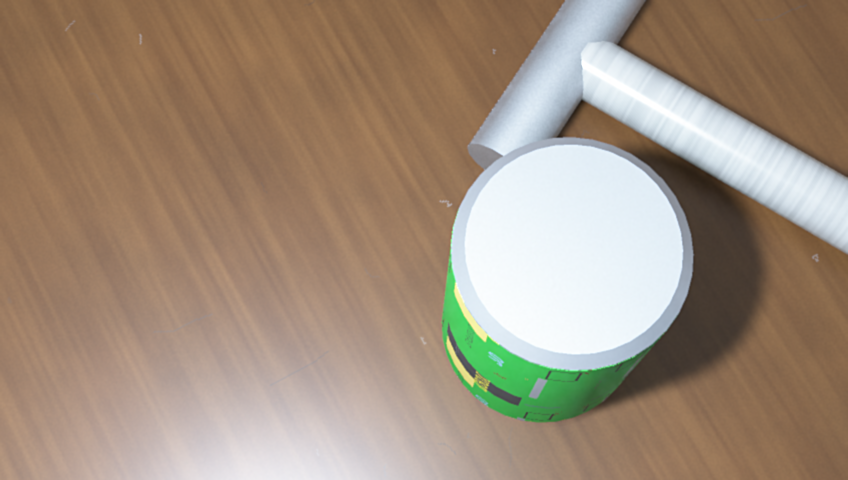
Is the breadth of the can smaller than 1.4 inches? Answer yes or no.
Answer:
No
